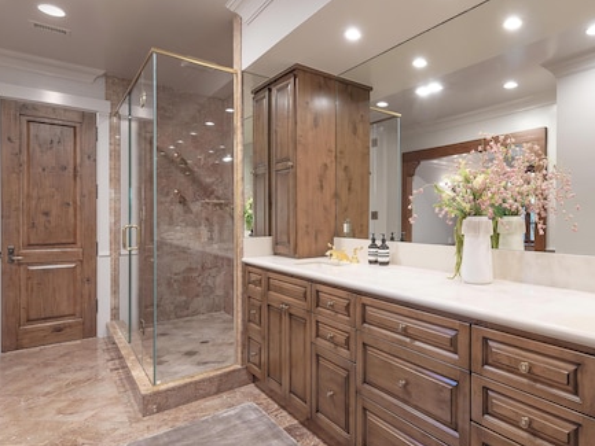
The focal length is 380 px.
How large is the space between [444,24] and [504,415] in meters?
1.97

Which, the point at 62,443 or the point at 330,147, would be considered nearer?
the point at 62,443

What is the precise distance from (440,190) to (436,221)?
8.4 inches

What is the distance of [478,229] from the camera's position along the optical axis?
176cm

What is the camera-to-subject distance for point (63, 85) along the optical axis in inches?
163

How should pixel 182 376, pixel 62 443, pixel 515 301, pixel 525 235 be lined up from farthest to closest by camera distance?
pixel 182 376 > pixel 62 443 > pixel 525 235 > pixel 515 301

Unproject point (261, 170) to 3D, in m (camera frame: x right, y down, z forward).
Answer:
(-0.27, -0.42, 3.14)

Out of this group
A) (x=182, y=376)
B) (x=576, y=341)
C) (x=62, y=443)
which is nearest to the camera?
(x=576, y=341)

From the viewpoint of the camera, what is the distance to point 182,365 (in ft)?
9.78

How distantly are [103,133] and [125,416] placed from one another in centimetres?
296

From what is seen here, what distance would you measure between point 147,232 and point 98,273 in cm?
160

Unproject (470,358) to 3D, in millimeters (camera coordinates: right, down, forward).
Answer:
(598, 468, 1247)

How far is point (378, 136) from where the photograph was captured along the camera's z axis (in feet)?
8.69

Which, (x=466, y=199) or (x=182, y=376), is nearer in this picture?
(x=466, y=199)

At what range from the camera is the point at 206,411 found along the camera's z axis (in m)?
2.57

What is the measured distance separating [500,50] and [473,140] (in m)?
0.47

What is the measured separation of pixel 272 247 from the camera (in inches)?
124

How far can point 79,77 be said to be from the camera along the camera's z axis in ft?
13.8

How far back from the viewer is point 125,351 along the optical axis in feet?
11.4

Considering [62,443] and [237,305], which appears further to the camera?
[237,305]

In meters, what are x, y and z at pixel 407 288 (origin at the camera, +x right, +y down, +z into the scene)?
(0.48, 0.29, 1.62)

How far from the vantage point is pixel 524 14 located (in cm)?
178

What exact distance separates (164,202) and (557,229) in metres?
2.74
